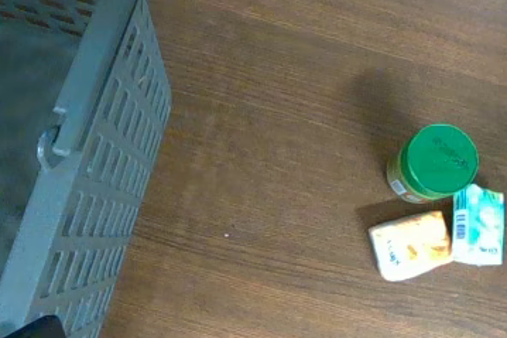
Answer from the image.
**The small teal packet at (476,246) width?
A. 0.050 m B. 0.087 m C. 0.151 m**
A. 0.050 m

**Longest visible extent of the small teal packet at (476,246)?
A. 0.145 m B. 0.043 m C. 0.079 m**
C. 0.079 m

**The green-lidded jar at (432,167) or the grey basket at (9,92): which one is nearer the camera?
A. the green-lidded jar B. the grey basket**
A. the green-lidded jar

